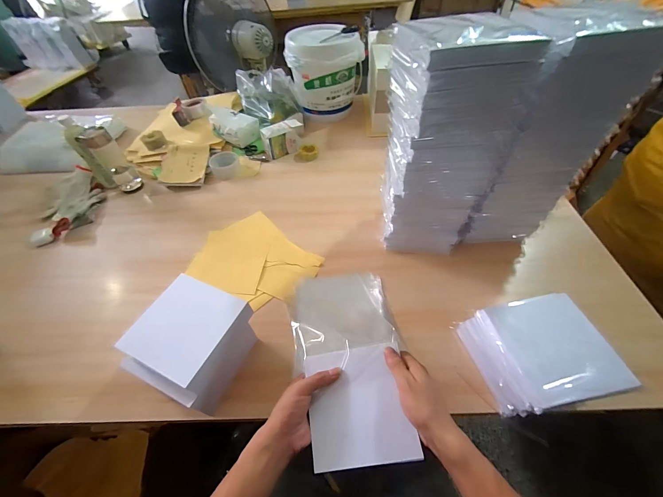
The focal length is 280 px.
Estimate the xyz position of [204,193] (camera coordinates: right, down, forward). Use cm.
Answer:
(-39.4, -17.0, 88.2)

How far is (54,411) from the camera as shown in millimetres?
537

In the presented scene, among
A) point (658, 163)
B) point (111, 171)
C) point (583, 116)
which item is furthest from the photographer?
point (658, 163)

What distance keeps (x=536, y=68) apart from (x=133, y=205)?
1.004m

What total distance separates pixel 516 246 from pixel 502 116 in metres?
0.378

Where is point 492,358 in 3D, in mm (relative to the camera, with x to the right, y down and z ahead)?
(266, 183, 471)

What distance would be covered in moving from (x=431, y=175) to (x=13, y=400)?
0.912 metres

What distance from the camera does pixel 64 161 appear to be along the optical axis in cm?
101.3

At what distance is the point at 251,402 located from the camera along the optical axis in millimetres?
542

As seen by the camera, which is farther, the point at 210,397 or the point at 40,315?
the point at 40,315

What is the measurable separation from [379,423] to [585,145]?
0.590m

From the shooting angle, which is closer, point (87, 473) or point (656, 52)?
point (656, 52)

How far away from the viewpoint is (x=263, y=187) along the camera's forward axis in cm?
92.0

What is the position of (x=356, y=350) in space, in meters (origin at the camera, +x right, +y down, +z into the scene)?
(0.040, 0.164, 0.455)

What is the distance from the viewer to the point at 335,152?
995 mm

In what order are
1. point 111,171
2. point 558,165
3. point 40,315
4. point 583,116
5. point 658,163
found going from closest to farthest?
point 583,116 → point 558,165 → point 40,315 → point 111,171 → point 658,163

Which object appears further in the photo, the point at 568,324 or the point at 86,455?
the point at 86,455

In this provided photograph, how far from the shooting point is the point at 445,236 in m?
0.643

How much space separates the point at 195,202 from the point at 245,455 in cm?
70.4

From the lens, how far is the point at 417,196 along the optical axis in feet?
1.837

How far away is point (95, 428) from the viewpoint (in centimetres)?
85.1

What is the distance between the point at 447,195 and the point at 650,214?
1.033 meters

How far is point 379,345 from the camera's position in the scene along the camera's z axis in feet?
1.499
